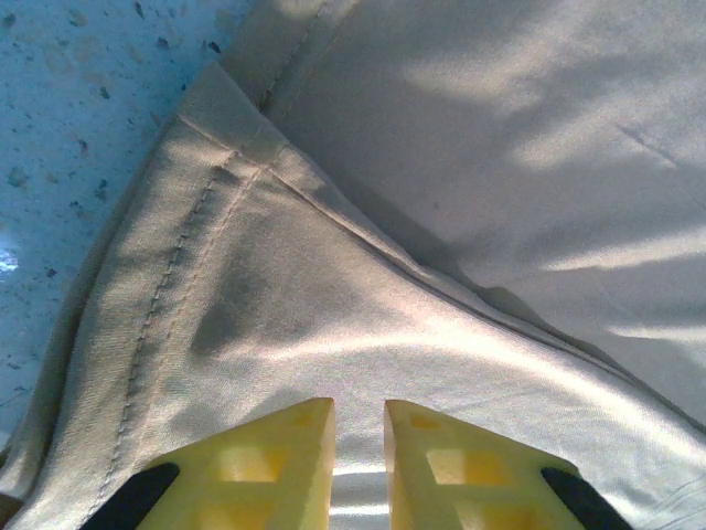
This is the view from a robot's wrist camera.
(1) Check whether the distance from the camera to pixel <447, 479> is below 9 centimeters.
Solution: Yes
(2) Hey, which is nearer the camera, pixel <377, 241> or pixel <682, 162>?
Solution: pixel <377, 241>
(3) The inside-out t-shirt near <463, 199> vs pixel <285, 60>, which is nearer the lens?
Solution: pixel <285, 60>
